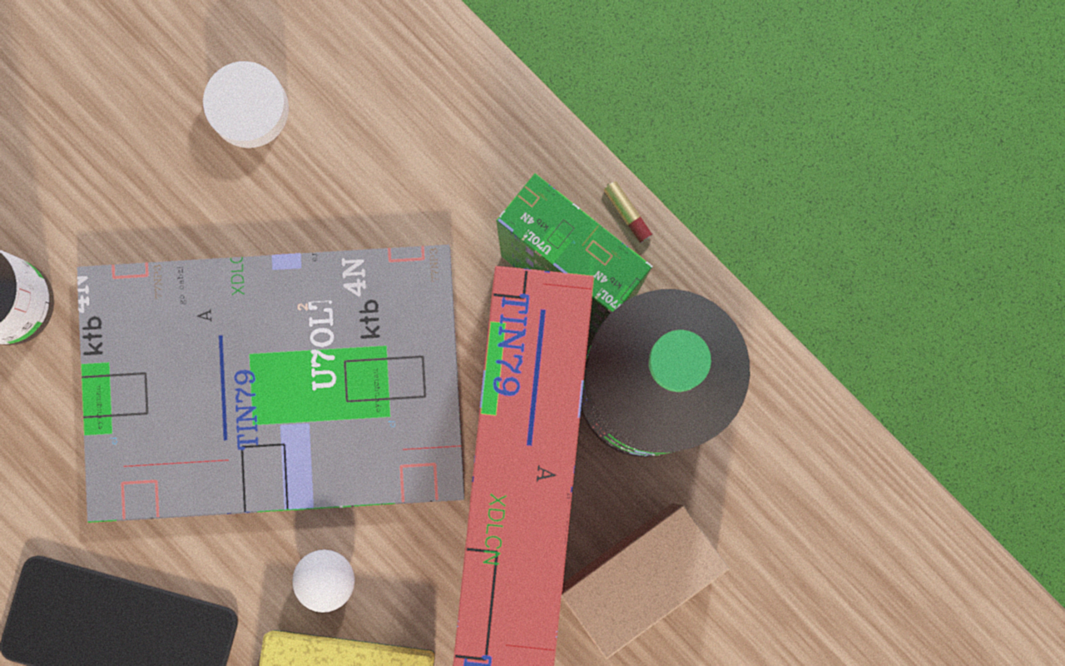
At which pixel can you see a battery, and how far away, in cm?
(627, 211), 124.0 cm

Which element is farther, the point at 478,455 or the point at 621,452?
the point at 621,452

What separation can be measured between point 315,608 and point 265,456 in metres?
0.105

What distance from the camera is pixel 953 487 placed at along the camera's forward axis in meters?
2.021

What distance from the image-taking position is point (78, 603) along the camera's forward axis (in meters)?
1.221

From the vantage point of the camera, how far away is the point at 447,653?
48.31 inches

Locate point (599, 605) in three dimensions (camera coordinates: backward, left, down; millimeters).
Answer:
(-1138, -41, 166)

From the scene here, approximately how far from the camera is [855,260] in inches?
80.34

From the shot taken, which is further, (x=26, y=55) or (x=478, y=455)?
(x=26, y=55)

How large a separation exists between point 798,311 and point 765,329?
804 millimetres

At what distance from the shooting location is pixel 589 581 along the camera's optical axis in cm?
113.9

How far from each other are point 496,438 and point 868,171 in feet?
3.886

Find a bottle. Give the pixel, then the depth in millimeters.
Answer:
(664, 374), 930 millimeters

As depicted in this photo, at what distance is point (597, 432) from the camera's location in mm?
1179

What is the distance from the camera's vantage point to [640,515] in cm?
123.4

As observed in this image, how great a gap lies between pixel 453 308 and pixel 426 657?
0.228m

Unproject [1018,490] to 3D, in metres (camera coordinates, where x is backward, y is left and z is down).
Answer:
(-2.021, -0.527, 0.171)

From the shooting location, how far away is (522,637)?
0.945 metres

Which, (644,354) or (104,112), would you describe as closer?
(644,354)
